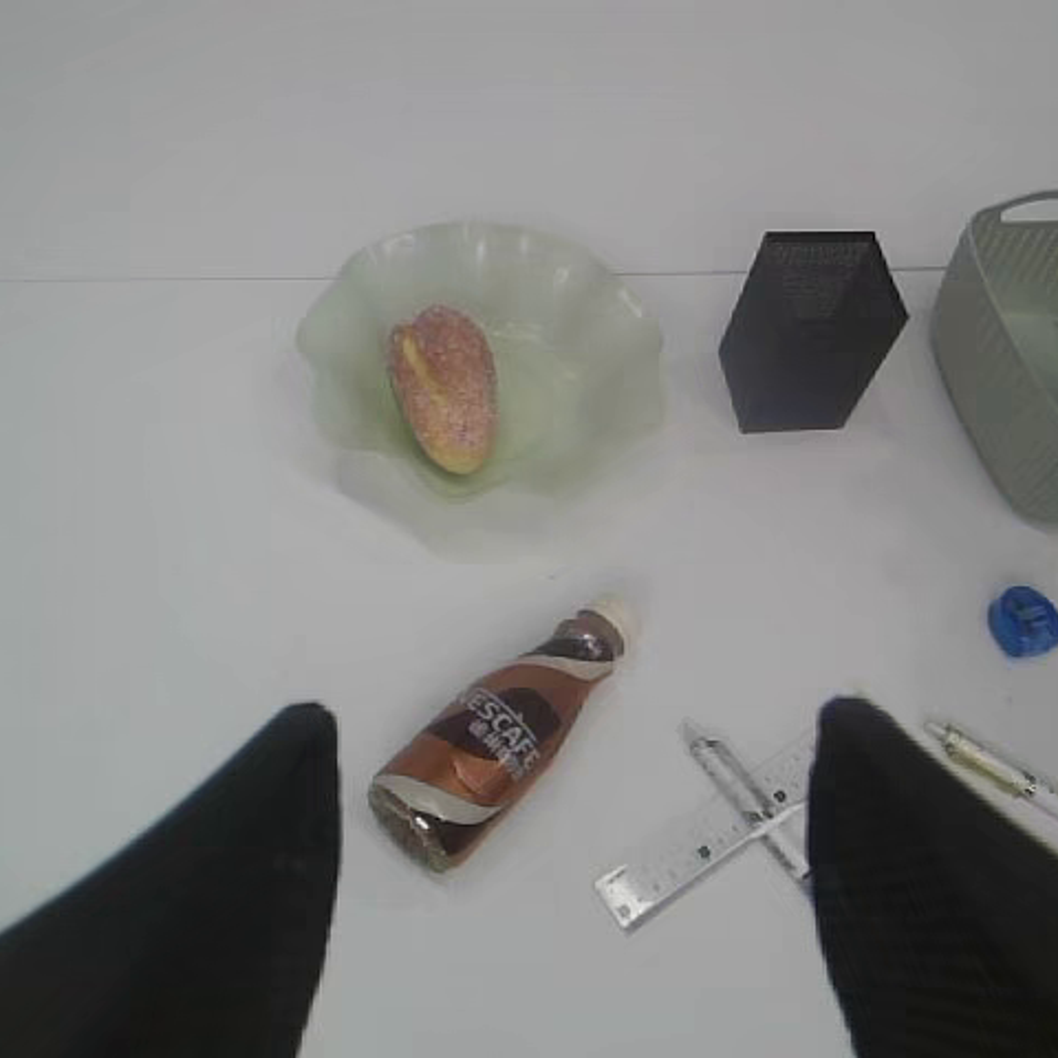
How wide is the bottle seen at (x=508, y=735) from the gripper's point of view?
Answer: about 5 cm
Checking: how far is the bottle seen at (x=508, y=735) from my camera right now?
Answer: about 51 cm
